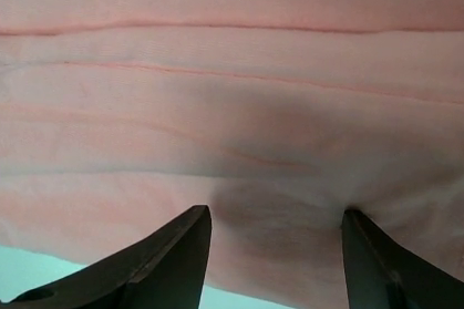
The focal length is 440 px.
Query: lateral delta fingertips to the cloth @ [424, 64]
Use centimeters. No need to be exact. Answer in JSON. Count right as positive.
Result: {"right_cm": 4}
